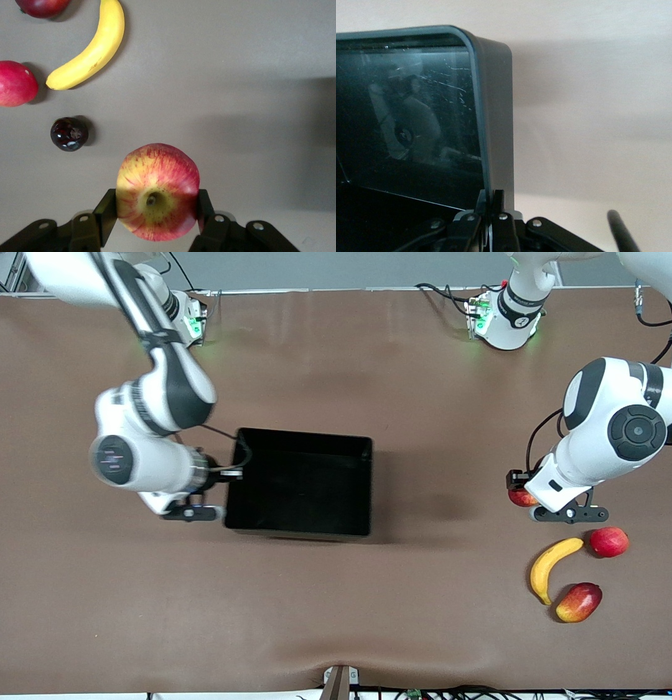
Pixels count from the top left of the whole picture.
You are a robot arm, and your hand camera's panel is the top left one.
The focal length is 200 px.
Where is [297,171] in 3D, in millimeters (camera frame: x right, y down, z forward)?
(244, 81, 383)

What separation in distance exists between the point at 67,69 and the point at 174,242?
413 mm

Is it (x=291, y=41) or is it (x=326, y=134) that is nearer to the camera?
(x=291, y=41)

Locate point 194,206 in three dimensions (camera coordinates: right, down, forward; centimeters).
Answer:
(1.8, 5.6, 14.6)

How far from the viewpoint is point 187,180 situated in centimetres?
14.4

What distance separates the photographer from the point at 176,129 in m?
0.38

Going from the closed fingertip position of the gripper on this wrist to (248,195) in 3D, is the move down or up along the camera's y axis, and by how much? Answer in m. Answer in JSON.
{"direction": "down", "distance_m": 0.072}

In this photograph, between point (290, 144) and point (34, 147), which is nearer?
point (290, 144)

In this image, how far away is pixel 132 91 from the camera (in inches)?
14.33

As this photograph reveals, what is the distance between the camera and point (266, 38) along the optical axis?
1.065ft

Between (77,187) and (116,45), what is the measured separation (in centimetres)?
30.0

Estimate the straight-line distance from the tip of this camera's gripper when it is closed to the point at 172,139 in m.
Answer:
0.22

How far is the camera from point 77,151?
40.6cm

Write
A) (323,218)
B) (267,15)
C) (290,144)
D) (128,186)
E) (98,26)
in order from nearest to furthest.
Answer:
(128,186) → (267,15) → (98,26) → (290,144) → (323,218)

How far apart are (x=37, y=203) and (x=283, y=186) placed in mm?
523

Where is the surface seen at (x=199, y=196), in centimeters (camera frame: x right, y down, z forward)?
(2.1, 4.9, 14.4)

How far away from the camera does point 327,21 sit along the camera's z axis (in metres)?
0.31

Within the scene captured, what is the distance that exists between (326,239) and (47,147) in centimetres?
60.5

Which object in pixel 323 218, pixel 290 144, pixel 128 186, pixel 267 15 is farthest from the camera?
pixel 323 218

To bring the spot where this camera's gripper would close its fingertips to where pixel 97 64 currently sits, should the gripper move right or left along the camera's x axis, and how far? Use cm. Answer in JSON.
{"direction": "left", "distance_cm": 10.4}

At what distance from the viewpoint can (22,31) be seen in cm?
34.9

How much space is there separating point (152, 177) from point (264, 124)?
0.29 meters

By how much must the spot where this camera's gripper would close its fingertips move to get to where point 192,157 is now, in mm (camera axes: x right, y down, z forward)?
(55, -7, 227)

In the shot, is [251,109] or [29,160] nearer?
[251,109]

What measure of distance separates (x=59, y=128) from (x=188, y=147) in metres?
0.23

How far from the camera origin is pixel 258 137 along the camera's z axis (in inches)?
14.60

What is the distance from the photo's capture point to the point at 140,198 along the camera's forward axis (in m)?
0.14
